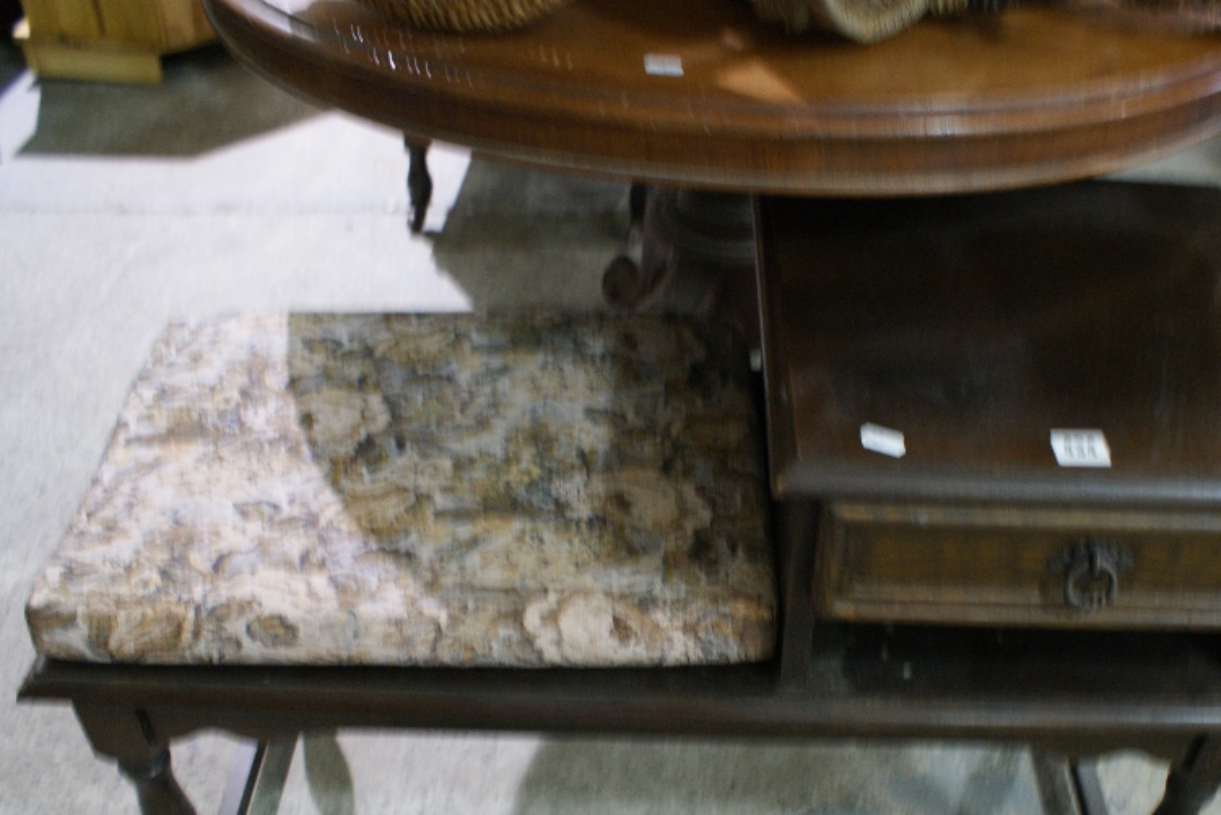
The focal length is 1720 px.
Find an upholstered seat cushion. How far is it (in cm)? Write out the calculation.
Position in the image: (425, 498)
Edges: (73, 524), (763, 479)
Size in pixels = √((763 − 73)² + (524 − 479)²) = 691 px
Real size ≈ 47.3 cm
Distance = focal length × real size / size in pixels = 1720 × 47.3 / 691 = 117.7 cm
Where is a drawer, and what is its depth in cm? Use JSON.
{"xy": [1081, 566], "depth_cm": 104.5}
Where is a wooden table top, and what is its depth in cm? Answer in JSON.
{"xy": [1054, 358], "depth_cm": 108.3}
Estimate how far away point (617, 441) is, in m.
1.221
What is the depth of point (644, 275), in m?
1.879
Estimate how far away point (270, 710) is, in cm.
116.4
